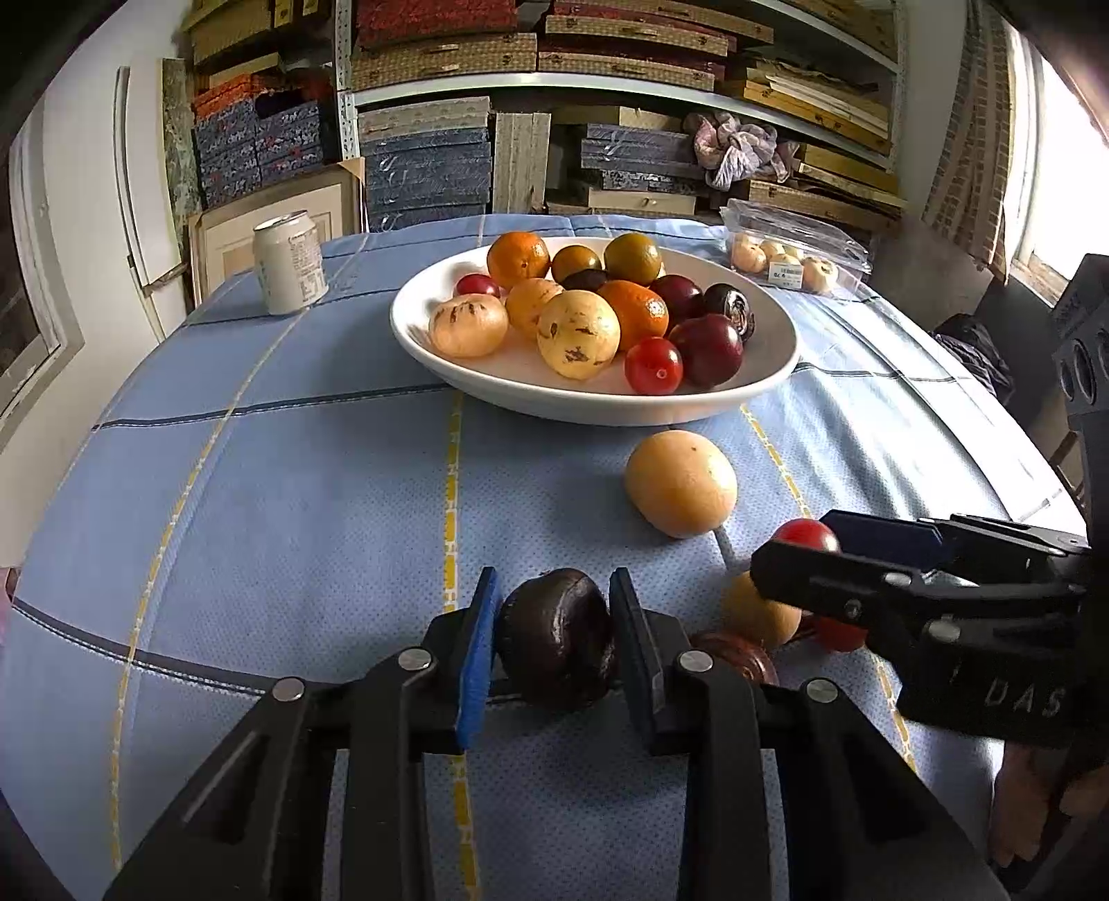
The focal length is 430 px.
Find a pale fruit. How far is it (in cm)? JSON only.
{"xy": [679, 479], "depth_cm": 14.9}
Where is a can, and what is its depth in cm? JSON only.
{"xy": [286, 242], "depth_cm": 26.8}
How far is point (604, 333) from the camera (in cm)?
19.6
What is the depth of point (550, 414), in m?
0.183
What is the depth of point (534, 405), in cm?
17.6
